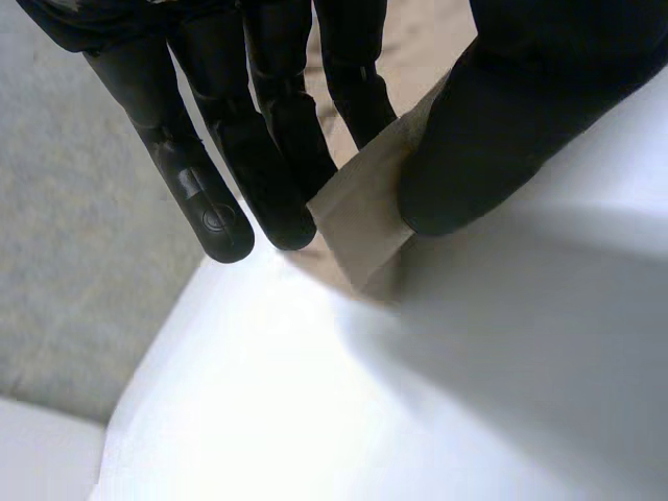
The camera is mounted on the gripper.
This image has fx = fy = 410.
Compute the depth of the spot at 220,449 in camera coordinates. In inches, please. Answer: Around 10.7 in.
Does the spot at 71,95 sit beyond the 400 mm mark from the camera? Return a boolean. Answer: true
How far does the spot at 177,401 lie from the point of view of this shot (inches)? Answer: About 15.5 in.
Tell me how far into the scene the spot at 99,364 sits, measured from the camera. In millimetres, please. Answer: The spot at 99,364 sits about 620 mm away.
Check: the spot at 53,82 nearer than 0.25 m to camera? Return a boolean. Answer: false
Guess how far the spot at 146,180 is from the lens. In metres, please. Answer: Around 0.599 m.
